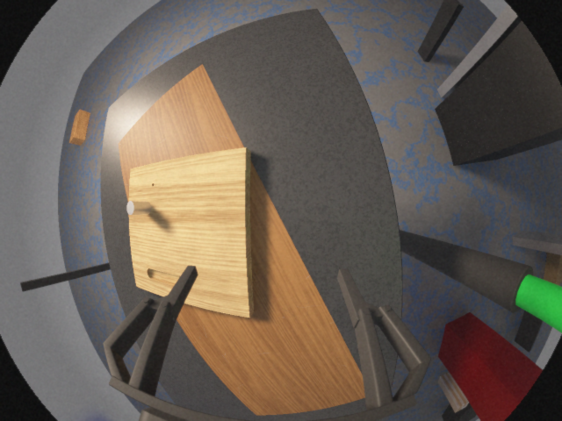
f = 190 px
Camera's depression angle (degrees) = 79 degrees
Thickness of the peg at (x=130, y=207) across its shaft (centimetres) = 1.9 cm
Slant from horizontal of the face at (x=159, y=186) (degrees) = 0 degrees
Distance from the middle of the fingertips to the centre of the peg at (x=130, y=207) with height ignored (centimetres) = 20.3 cm
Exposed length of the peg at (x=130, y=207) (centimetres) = 3.3 cm
